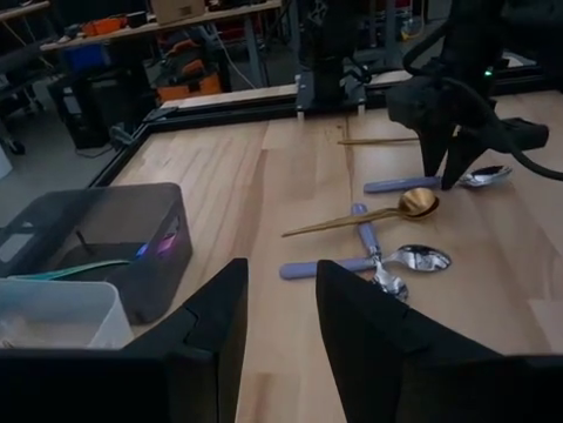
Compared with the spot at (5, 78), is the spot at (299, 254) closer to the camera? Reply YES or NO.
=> YES
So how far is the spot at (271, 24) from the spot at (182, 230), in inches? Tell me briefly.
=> Best guess: 134.4 inches.
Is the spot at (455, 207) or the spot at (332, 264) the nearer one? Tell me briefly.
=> The spot at (332, 264) is in front.
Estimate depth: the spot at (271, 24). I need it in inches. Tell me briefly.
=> The depth is 133.1 inches.
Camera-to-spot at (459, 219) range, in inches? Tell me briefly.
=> It's roughly 17.0 inches from the lens.
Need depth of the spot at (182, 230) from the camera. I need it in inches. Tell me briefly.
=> About 16.1 inches.
